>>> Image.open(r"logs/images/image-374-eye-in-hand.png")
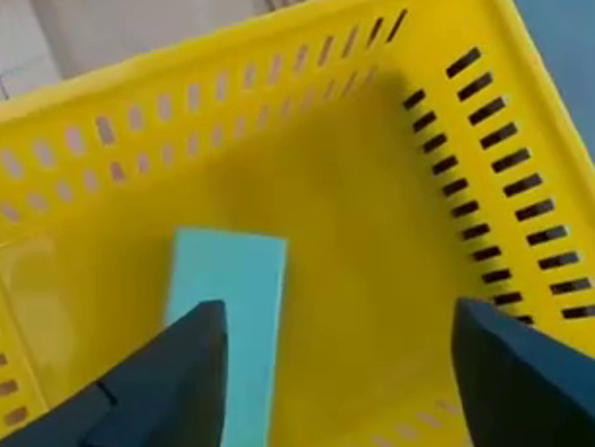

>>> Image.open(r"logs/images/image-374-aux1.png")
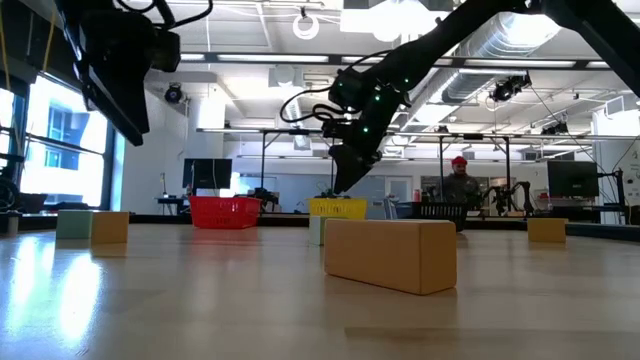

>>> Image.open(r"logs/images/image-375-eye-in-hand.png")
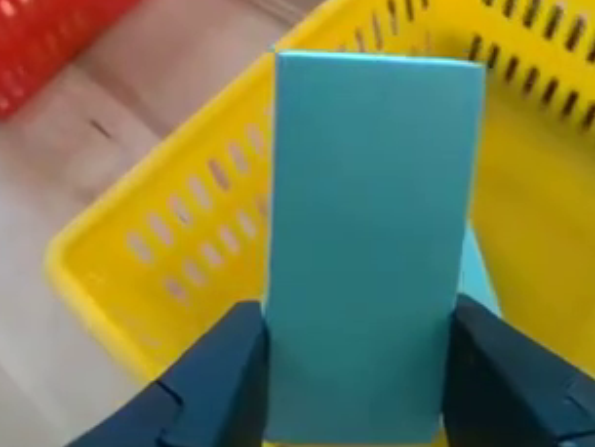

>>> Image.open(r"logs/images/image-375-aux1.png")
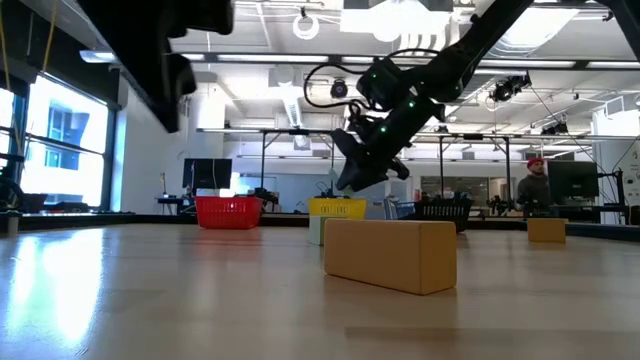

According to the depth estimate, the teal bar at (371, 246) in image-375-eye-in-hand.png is 3.6 inches from the camera.
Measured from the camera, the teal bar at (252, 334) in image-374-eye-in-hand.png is 6.4 inches away.
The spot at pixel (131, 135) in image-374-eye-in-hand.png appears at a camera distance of 5.9 inches.
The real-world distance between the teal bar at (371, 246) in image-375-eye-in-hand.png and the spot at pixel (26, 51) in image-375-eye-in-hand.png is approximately 7.7 inches.
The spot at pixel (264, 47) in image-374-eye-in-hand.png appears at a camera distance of 5.6 inches.
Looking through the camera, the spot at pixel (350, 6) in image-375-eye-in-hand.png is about 6.8 inches away.
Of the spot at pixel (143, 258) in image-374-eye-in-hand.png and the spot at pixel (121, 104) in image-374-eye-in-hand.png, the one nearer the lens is the spot at pixel (121, 104) in image-374-eye-in-hand.png.
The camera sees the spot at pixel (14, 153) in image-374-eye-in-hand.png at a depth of 5.2 inches.
